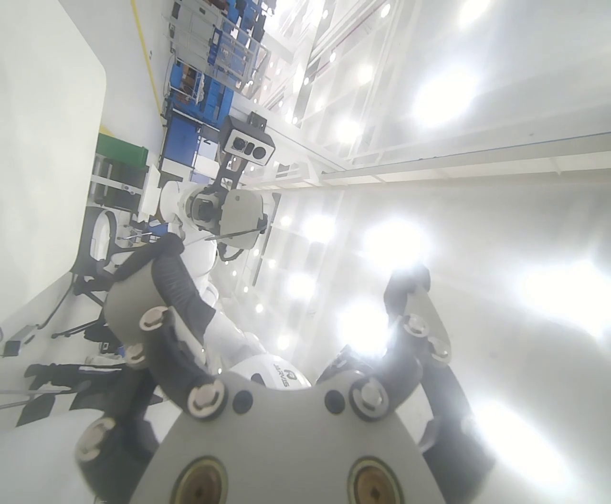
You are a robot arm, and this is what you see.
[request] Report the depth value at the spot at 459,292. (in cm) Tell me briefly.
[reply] In camera coordinates, the spot at 459,292 has a depth of 220.5 centimetres.
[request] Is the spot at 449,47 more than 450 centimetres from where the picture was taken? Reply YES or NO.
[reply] NO
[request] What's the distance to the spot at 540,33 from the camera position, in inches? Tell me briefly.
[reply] Looking through the camera, the spot at 540,33 is about 80.2 inches away.
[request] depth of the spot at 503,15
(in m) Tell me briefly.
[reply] The spot at 503,15 appears at a camera distance of 2.324 metres.
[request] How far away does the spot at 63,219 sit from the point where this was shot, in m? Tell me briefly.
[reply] From the lens, the spot at 63,219 is about 0.468 metres away.
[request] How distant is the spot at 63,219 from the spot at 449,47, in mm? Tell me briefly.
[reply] Taking depth into account, the spot at 449,47 and the spot at 63,219 are 4278 millimetres apart.
